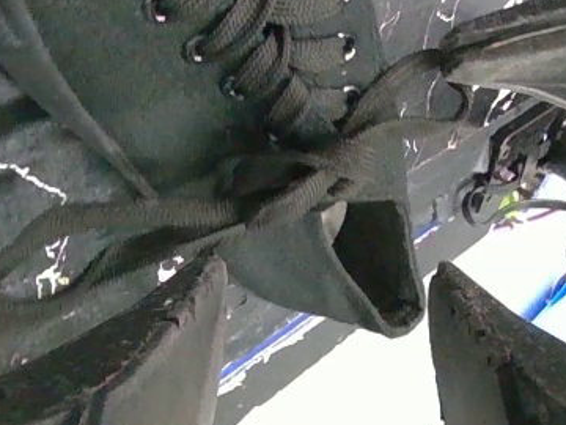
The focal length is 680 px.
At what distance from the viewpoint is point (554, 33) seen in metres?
0.171

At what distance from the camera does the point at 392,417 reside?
643mm

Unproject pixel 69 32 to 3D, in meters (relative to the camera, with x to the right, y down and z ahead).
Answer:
(-0.043, -0.036, 0.138)

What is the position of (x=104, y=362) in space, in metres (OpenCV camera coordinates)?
(-0.022, 0.018, 0.086)

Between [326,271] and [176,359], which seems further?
[326,271]

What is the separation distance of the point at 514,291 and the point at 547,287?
0.508 ft

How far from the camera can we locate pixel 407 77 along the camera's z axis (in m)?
0.185

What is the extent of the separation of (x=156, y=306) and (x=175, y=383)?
14 mm

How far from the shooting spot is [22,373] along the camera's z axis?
0.274 ft

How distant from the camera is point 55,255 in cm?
21.5

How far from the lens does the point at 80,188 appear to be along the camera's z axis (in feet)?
0.678

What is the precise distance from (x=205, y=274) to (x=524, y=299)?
0.743 m

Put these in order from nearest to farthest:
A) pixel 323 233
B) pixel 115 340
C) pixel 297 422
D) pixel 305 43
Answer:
1. pixel 115 340
2. pixel 305 43
3. pixel 323 233
4. pixel 297 422

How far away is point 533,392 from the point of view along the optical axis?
0.234 ft

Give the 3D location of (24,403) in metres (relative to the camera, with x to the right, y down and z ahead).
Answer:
(-0.024, 0.018, 0.068)

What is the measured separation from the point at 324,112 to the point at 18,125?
79mm

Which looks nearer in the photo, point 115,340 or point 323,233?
point 115,340

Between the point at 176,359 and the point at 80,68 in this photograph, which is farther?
the point at 80,68

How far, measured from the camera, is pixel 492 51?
0.584 ft

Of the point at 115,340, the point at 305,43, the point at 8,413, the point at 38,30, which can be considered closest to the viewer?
the point at 8,413

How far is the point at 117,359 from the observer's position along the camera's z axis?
0.286ft

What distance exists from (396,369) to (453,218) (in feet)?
0.537

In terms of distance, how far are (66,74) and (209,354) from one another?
68mm
